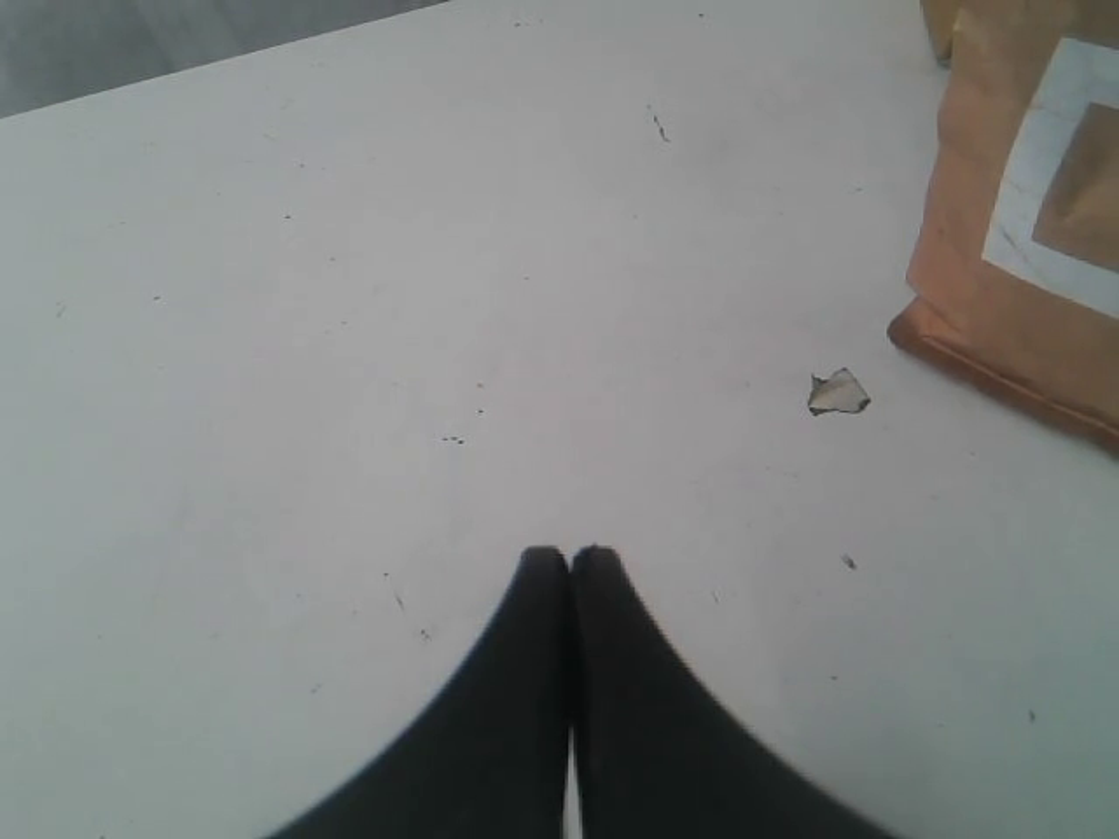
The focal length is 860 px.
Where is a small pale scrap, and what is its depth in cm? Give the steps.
Location: (841, 394)
Endpoints: (811, 392), (863, 390)
Size in pixels = sqrt((863 - 811)^2 + (392 - 390)^2) = 52 px
True size: about 1.8 cm
Depth = focal length * true size / size in pixels = 860 * 1.8 / 52 = 29.8 cm
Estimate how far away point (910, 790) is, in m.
0.22
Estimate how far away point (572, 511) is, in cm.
29.8
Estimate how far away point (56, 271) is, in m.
0.49
